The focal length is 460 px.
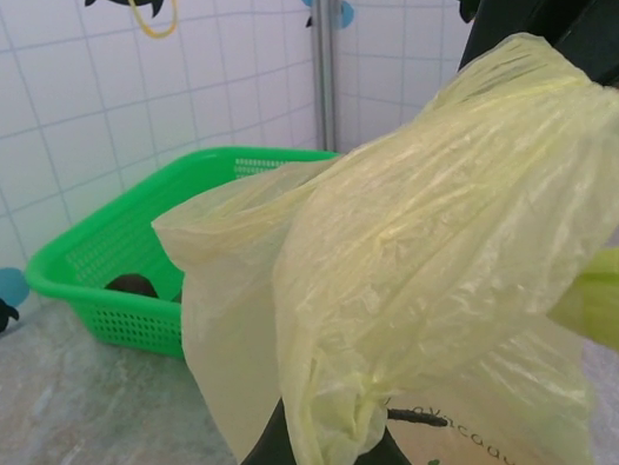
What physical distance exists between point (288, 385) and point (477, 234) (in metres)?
0.041

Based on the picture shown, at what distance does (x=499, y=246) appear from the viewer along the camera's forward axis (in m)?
0.080

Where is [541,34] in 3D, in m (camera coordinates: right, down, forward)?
(0.064, -0.055, 0.123)

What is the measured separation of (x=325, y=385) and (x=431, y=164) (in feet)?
0.148

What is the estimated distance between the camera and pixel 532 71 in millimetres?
97

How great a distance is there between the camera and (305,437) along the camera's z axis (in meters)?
0.063

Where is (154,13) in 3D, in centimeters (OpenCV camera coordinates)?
(-20.1, -28.5, 59.0)

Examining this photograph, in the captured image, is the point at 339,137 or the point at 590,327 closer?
the point at 590,327

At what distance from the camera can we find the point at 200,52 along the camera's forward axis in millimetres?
663

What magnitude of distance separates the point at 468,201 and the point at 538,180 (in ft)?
0.043

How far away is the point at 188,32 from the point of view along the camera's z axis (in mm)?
638

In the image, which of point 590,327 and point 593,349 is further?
point 593,349

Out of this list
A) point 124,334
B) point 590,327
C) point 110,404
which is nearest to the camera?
point 590,327

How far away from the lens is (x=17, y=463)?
1.219ft

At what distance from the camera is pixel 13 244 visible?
20.89 inches

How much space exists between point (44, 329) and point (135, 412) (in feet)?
0.601

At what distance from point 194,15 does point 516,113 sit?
0.649 m

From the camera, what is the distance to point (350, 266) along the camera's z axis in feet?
0.272

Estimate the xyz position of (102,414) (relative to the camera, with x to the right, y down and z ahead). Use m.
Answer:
(-0.179, 0.158, 0.407)

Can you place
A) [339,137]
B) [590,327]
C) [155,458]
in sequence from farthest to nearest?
[339,137] > [155,458] > [590,327]

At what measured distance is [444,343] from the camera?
0.079m

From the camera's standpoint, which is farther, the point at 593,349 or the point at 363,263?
the point at 593,349
